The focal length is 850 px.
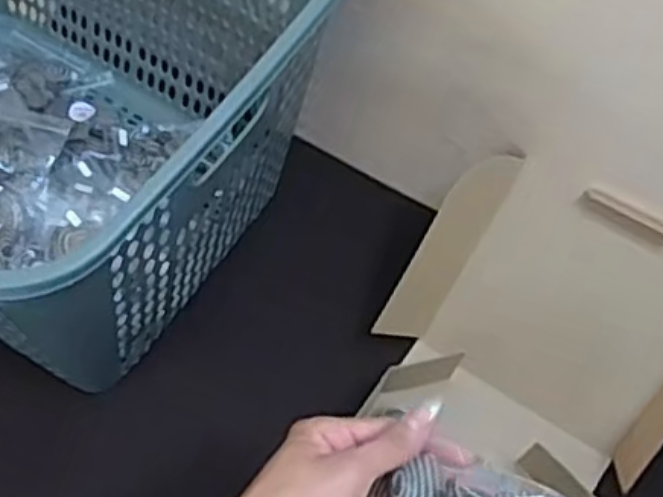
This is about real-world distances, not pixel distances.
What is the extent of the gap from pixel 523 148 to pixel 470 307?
0.517 ft

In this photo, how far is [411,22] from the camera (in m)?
0.802

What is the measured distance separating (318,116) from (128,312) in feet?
1.041

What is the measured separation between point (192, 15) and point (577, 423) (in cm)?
55.3

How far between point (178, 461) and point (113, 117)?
1.295 feet

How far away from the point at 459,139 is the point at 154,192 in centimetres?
38.7

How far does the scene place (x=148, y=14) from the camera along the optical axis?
0.927m

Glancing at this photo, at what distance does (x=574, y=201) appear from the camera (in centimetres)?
79.3

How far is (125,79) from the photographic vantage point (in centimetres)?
100.2

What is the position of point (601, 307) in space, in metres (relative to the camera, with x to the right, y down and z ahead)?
(0.238, 0.055, 0.809)

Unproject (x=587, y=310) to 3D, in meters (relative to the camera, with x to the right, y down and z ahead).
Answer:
(0.228, 0.058, 0.813)

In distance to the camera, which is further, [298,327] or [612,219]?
[298,327]

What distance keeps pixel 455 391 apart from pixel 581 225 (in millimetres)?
190

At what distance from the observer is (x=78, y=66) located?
39.59 inches

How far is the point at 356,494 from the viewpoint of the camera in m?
0.447

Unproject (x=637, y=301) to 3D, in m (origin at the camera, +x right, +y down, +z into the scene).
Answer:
(0.265, 0.048, 0.795)

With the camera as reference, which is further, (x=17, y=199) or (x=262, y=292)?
(x=262, y=292)

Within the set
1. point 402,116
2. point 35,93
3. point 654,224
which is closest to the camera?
point 654,224

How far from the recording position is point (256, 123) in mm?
665

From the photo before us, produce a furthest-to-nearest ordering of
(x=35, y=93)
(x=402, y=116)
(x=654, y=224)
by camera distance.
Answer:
(x=35, y=93)
(x=402, y=116)
(x=654, y=224)

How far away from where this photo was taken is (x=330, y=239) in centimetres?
90.6

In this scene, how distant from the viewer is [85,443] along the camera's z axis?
2.892 feet
